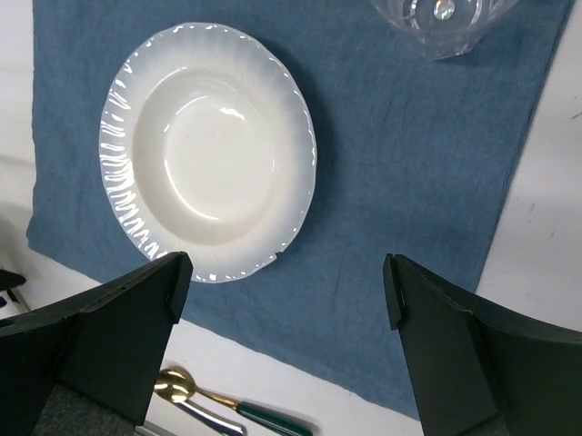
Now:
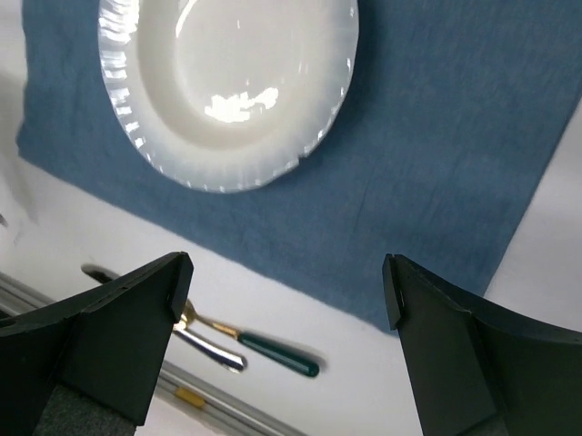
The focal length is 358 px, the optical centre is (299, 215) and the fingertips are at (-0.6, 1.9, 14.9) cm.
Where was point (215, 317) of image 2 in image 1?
[215, 389]
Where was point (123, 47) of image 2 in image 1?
[120, 152]
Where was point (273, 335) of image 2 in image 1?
[268, 404]
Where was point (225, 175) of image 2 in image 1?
[214, 266]
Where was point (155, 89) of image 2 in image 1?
[148, 188]
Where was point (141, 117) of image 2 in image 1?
[137, 215]
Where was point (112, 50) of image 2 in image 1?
[111, 155]
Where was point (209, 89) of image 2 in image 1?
[196, 190]
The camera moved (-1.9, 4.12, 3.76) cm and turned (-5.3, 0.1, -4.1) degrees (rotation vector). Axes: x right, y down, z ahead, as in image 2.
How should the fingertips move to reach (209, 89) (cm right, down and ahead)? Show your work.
In image 1: (196, 190)
Lens distortion: small
With the camera's turn undone = (196, 190) rotated by (5.3, -0.1, 4.1) degrees = (197, 149)
Disparity in y = 149 - 89 = 60 px
Pixels from centre = 149 - 215 = -66 px
Depth = (focal length * move down - pixels from centre * move ahead) / disparity = (358 * 4.12 - (-66) * 3.76) / 60 = (1474.96 - (-248.16)) / 60 = 1723.12 / 60 = 28.7 cm
Right of the camera = (x - centre x) * depth / focal length = (209 - 299) * 28.7 / 358 = -7.2 cm
Down from the camera = (y - centre y) * depth / focal length = (89 - 215) * 28.7 / 358 = -10.1 cm
Offset = (right, down, depth) - fingertips = (-7.2, -10.1, 28.7) - (-0.6, 1.9, 14.9) = (-6.6, -12.0, 13.8) cm
If I closed now, would that point be between the fingertips? no
